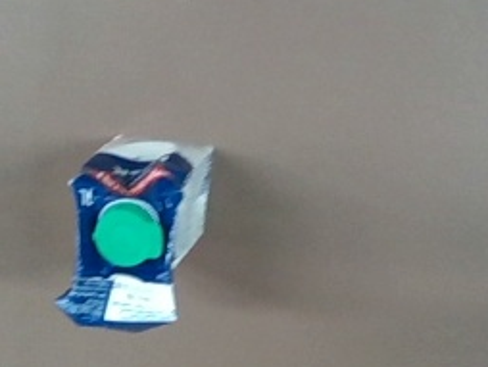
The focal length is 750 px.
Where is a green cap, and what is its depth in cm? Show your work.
Location: (129, 235)
Edges: (114, 200), (140, 265)
Size in the image = √((140 - 114)² + (265 - 200)²) = 70 px
Physical size ≈ 3.5 cm
Distance from the camera = focal length · physical size / size in the image = 750 · 3.5 / 70 = 37.5 cm
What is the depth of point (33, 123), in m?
0.56
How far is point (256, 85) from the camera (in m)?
0.56
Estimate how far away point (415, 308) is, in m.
0.58
